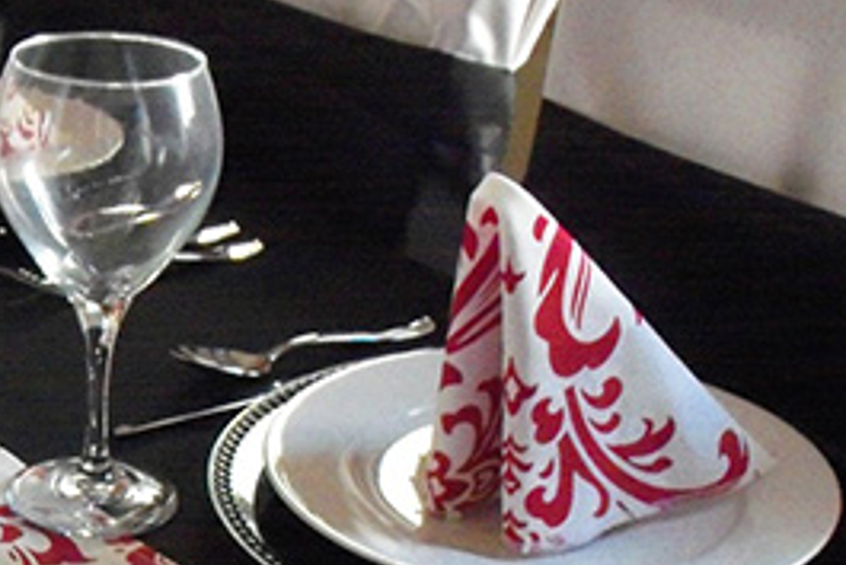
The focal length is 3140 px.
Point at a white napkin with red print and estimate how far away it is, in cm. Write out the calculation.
Position in the image: (563, 394)
Opposite edges: (464, 231), (643, 515)
Apparent size = √((643 - 464)² + (515 - 231)²) = 336 px
Real size ≈ 14.5 cm
Depth = focal length · real size / apparent size = 3140 · 14.5 / 336 = 135.5 cm
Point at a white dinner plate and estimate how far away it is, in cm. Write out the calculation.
Position in the image: (470, 553)
Opposite edges: (266, 458), (822, 547)
Apparent size = √((822 - 266)² + (547 - 458)²) = 563 px
Real size ≈ 24.8 cm
Depth = focal length · real size / apparent size = 3140 · 24.8 / 563 = 138.3 cm
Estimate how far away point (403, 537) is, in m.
1.371
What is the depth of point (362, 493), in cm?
140.6
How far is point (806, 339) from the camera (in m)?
1.596
